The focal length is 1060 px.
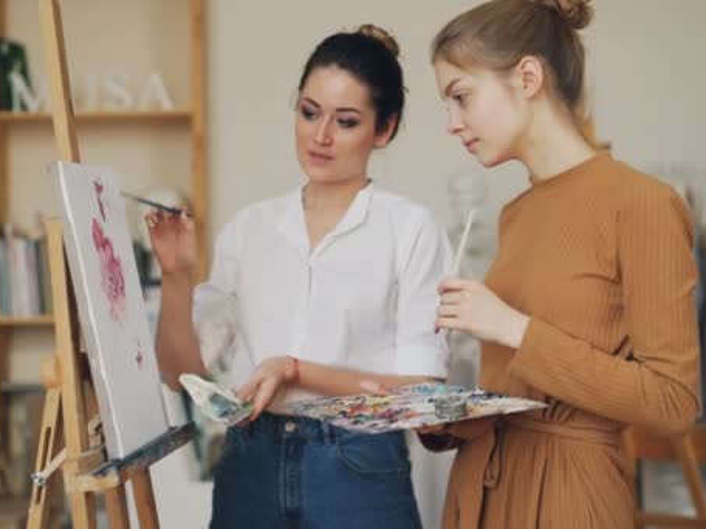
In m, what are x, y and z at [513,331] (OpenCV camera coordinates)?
(0.20, 0.08, 1.33)

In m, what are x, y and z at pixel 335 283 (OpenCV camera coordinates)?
(-0.03, 0.03, 1.65)

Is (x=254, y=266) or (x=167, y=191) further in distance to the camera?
(x=167, y=191)

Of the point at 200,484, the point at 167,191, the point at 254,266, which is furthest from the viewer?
the point at 167,191

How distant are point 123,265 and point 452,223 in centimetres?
264

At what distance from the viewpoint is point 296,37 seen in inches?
165

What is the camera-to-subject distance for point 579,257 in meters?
1.36

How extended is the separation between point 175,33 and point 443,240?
2.78m

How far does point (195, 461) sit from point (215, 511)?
6.02ft

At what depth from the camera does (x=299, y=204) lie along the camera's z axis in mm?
1734

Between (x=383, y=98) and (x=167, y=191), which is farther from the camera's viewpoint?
(x=167, y=191)

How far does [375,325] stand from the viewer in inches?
65.2

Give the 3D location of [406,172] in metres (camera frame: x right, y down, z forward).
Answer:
(0.21, -0.37, 4.19)

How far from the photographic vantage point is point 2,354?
4123mm

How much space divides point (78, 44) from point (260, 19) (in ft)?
2.41

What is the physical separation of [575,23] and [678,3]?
2970 mm

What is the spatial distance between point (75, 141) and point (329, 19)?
9.27 feet

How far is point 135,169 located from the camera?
13.8ft

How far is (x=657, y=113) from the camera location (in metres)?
4.18

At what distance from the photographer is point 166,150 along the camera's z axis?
13.8 feet

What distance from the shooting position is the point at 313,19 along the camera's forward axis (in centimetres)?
419

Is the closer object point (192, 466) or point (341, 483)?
point (341, 483)

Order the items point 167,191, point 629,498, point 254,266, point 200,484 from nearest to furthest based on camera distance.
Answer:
point 629,498, point 254,266, point 200,484, point 167,191
